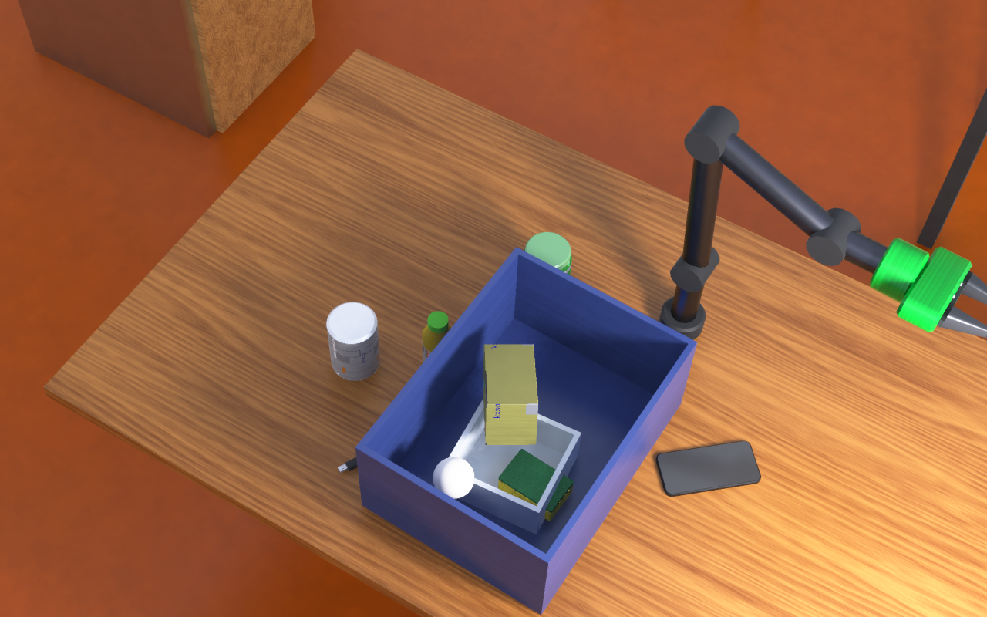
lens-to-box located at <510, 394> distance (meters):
1.90
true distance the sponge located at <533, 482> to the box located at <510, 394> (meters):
0.15
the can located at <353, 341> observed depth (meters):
2.02
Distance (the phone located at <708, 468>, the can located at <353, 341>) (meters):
0.55
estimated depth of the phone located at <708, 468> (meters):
2.03
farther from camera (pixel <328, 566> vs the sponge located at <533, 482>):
pixel <328, 566>
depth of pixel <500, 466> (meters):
2.02
